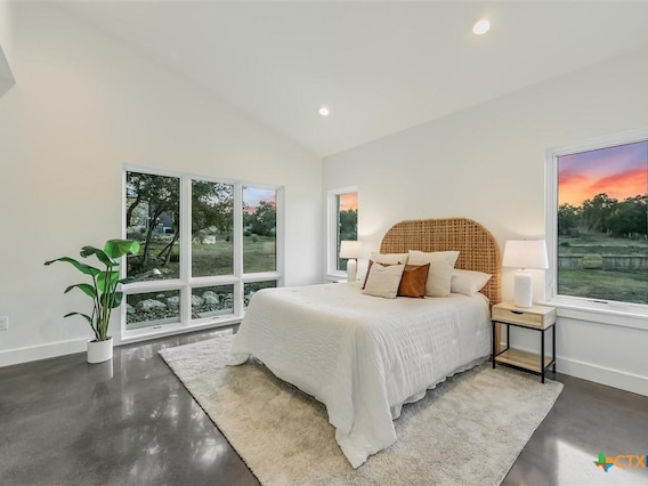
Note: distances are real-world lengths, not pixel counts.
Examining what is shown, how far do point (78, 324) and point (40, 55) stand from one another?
2.83m

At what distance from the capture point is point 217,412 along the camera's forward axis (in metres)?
2.08

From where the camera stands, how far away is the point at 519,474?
1529mm

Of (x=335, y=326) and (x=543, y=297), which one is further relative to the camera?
(x=543, y=297)

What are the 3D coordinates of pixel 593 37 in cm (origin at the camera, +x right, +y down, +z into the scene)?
(214, -163, 233)

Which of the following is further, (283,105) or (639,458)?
(283,105)

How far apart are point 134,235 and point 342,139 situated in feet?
10.6

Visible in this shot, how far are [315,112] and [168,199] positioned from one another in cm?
234

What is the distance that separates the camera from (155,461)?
64.5 inches

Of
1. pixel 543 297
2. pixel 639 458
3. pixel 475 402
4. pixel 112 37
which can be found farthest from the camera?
pixel 112 37

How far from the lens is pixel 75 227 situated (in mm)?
3251

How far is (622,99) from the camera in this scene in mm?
2433

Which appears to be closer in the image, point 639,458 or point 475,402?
point 639,458

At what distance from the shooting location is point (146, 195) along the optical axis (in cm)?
386

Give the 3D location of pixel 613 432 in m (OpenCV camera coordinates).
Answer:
(1.84, 1.21, 1.86)

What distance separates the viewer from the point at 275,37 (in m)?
3.01

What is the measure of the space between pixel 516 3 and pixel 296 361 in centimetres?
317

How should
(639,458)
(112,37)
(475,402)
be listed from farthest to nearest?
(112,37), (475,402), (639,458)

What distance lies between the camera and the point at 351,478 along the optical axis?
149 centimetres

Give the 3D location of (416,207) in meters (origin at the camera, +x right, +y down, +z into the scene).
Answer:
(1.25, -0.48, 3.95)

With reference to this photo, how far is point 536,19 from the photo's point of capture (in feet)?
7.48

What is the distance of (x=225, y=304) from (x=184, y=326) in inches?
27.2

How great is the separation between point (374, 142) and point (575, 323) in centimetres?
329
